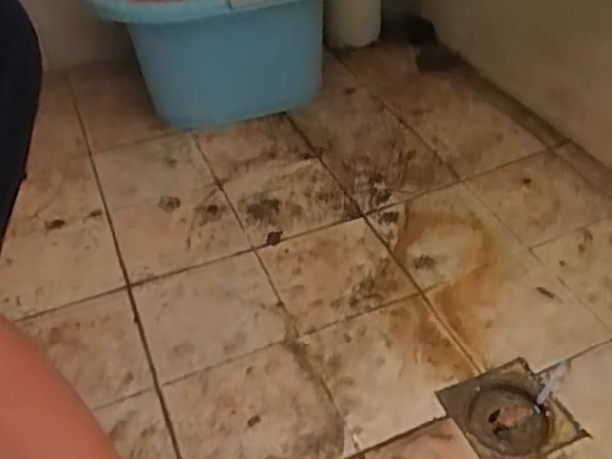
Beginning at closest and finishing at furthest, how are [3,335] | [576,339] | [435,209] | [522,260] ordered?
1. [3,335]
2. [576,339]
3. [522,260]
4. [435,209]

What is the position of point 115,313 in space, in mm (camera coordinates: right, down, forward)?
(-206, 92, 714)

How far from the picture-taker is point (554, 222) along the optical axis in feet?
2.590

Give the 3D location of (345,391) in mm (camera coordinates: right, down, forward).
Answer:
(40, 159, 626)

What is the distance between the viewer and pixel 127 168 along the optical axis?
0.930 meters

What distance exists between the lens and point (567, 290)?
703 millimetres

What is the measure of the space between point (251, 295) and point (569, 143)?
47.2 cm

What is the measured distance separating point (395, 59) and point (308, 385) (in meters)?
0.622

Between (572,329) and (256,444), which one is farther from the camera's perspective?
(572,329)

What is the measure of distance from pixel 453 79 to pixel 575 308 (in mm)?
488

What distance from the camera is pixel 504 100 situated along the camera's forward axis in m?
0.947

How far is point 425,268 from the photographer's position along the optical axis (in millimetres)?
740

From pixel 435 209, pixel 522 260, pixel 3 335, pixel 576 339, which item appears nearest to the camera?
pixel 3 335

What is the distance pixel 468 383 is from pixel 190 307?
30.8 centimetres

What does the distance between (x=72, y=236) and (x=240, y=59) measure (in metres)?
0.317

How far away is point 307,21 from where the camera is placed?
860 millimetres

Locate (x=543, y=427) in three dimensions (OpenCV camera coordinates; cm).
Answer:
(22.6, 18.9, 59.1)

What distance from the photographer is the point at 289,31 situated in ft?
2.757

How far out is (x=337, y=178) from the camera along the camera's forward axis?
877 millimetres

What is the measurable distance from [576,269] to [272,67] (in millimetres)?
465

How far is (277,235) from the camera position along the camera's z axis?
2.607 ft

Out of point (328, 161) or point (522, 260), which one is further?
point (328, 161)

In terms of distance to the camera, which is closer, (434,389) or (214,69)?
(434,389)
